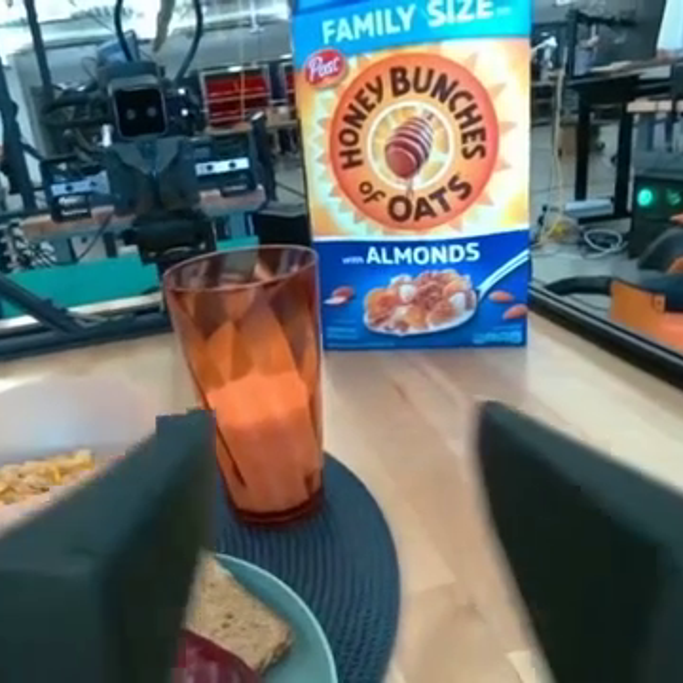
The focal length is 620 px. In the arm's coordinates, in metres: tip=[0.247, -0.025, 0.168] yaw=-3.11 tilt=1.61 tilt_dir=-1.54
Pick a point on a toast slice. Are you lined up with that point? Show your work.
Toast slice: pixel (228, 617)
Going straight down, the gripper lands: below the image
Offset right in the image ≈ -0.053 m
Offset up in the image ≈ 0.130 m
Image right, in the arm's axes = (cos(yaw), sin(yaw)) = (cos(-3.11), sin(-3.11)) = (-1.000, -0.032)
Image up, in the arm's axes = (-sin(yaw), cos(yaw)) = (0.032, -1.000)
Move = offset right × image right + offset up × image up = -0.053 × (-1.000, -0.032) + 0.130 × (0.032, -1.000) = (0.057, -0.128) m
New position = tip + move = (0.247, -0.025) + (0.057, -0.128) = (0.304, -0.153) m
Length of the move = √(0.057² + (-0.128)²) = 0.140 m
Lined up (within 0.02 m)? 0.140 ≥ 0.02, so no
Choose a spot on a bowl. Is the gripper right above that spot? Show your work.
Bowl: pixel (55, 416)
Going straight down, the gripper lands: below the image
Offset right in the image ≈ -0.198 m
Offset up in the image ≈ 0.330 m
Image right, in the arm's axes = (cos(yaw), sin(yaw)) = (cos(-3.11), sin(-3.11)) = (-1.000, -0.032)
Image up, in the arm's axes = (-sin(yaw), cos(yaw)) = (0.032, -1.000)
Move = offset right × image right + offset up × image up = -0.198 × (-1.000, -0.032) + 0.330 × (0.032, -1.000) = (0.209, -0.324) m
New position = tip + move = (0.247, -0.025) + (0.209, -0.324) = (0.456, -0.349) m
Length of the move = √(0.209² + (-0.324)²) = 0.386 m
Lined up (within 0.02 m)? 0.386 ≥ 0.02, so no
